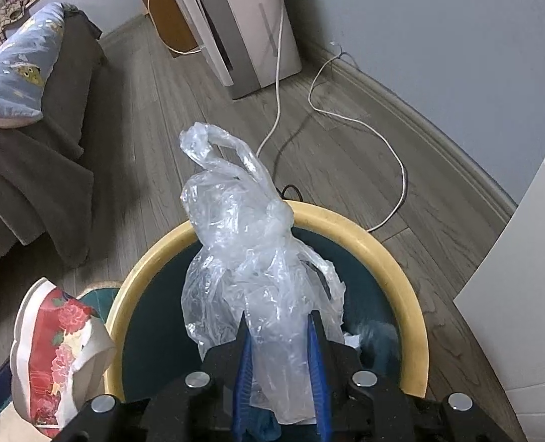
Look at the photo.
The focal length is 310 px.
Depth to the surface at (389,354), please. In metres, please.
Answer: about 0.193 metres
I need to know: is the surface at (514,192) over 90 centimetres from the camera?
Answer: no
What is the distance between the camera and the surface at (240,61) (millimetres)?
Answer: about 773 millimetres
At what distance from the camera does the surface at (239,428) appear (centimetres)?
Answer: about 6.0 centimetres
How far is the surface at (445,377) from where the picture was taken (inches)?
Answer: about 13.8 inches
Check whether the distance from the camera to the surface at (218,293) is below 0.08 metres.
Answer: no
